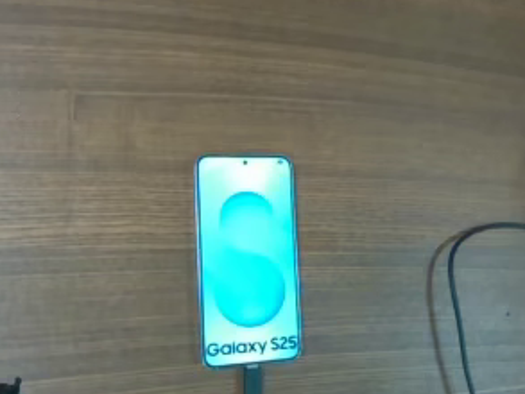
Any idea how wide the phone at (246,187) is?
Maybe 70 millimeters.
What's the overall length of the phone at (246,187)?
Around 144 millimeters long.
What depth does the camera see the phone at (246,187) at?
413 millimeters.
